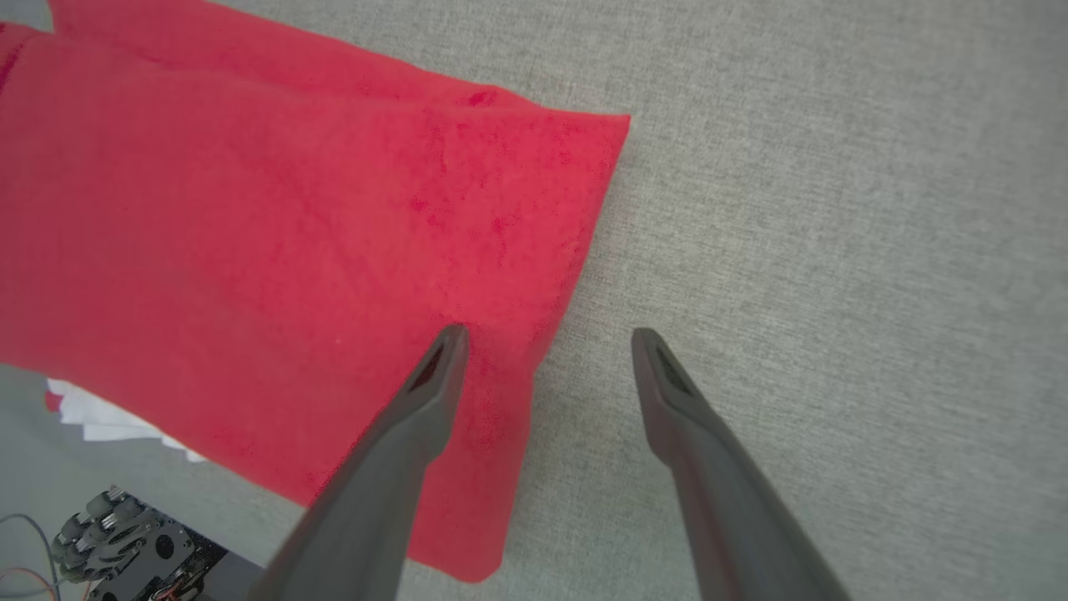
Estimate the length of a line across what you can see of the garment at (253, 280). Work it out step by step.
True span ≈ 15.8 cm
Opposite edges: (202, 455), (326, 36)
Apparent span = √((326 − 202)² + (455 − 36)²) = 437 px
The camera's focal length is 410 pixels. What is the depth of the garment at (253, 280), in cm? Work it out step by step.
Depth = focal length × true span ÷ apparent span = 410 × 15.8 ÷ 437 = 14.8 cm
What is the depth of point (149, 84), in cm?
14.6
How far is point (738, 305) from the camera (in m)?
0.132
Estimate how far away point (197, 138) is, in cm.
14.2
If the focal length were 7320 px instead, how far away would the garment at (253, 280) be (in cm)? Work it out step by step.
Depth = focal length × true span ÷ apparent span = 7320 × 15.8 ÷ 437 = 264.7 cm
